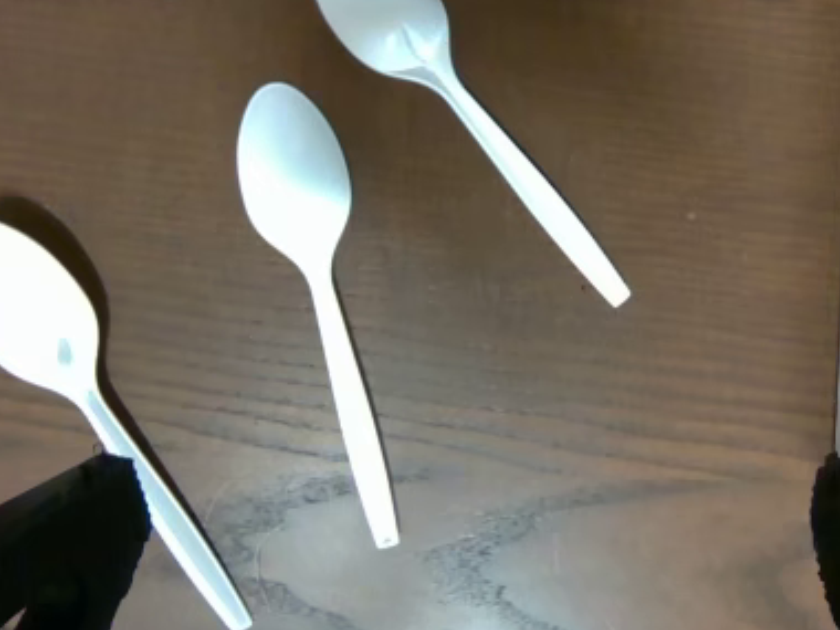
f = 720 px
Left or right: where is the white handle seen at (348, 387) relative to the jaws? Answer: For the white handle seen at (348, 387), it's left.
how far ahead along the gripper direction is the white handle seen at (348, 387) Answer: Around 13.5 cm to go.
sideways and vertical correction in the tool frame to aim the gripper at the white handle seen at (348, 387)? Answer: The gripper should go 4.3 cm to the left and 8.7 cm down.
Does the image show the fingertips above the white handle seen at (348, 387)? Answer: No.
